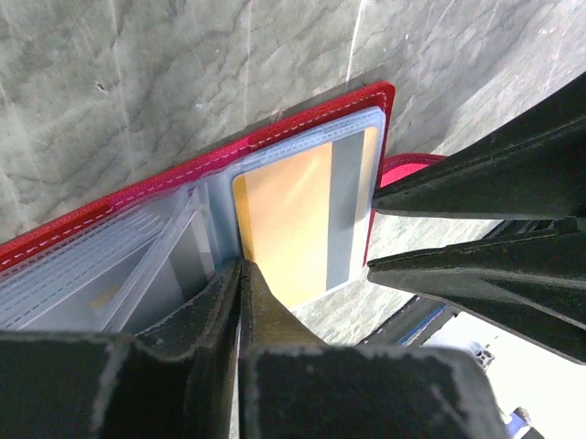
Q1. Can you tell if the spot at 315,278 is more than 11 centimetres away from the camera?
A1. Yes.

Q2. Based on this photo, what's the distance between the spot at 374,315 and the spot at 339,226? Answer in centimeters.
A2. 14.8 centimetres.

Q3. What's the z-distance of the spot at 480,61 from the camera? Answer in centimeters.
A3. 17.7 centimetres.

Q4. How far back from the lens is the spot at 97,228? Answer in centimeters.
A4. 10.1 centimetres.

